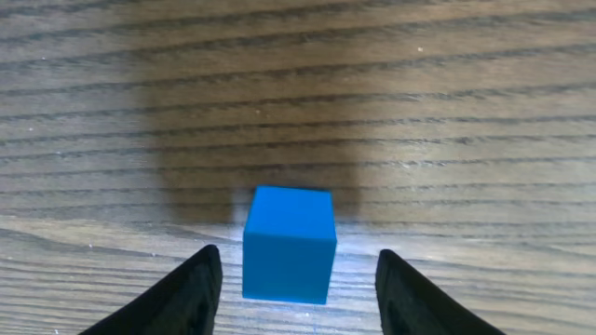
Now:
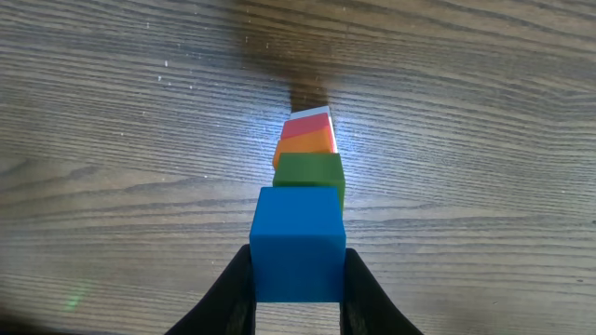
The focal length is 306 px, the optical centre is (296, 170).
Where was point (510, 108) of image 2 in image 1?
out of view
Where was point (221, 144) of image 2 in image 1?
out of view
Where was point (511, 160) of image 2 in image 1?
out of view
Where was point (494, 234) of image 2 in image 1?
out of view
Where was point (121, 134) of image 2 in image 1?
out of view
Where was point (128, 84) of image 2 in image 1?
out of view
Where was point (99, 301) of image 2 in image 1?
out of view
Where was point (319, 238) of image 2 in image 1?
moved
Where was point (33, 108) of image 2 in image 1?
out of view
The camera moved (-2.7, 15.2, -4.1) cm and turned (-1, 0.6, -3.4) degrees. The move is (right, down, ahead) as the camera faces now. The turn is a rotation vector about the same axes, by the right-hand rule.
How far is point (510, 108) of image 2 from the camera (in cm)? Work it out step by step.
Same point in image 1: out of view, so can't triangulate
Estimated depth ~ 19.4 cm
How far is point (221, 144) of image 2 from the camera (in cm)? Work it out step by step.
Same point in image 1: out of view, so can't triangulate
Estimated depth ~ 21.2 cm
